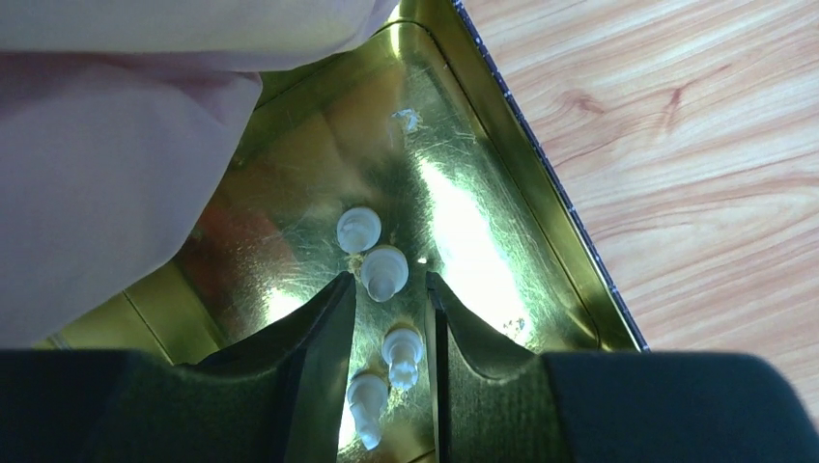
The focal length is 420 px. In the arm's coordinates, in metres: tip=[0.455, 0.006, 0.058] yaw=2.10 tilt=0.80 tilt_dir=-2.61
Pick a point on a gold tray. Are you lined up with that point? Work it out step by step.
Gold tray: at (387, 129)
Spot straight below the gripper: (391, 271)
Gap right in the image ≈ -0.002 m
Gap up in the image ≈ 0.059 m
Image right, in the arm's axes = (cos(yaw), sin(yaw)) = (cos(2.10), sin(2.10)) = (-0.505, 0.863)
Image up, in the arm's axes = (-sin(yaw), cos(yaw)) = (-0.863, -0.505)
Move = gap right × image right + gap up × image up = -0.002 × (-0.505, 0.863) + 0.059 × (-0.863, -0.505) = (-0.050, -0.032) m
New position = tip + move = (0.455, 0.006) + (-0.050, -0.032) = (0.405, -0.026) m
Length of the move = √((-0.050)² + (-0.032)²) = 0.059 m
Lined up (within 0.02 m)? 0.059 ≥ 0.02, so no
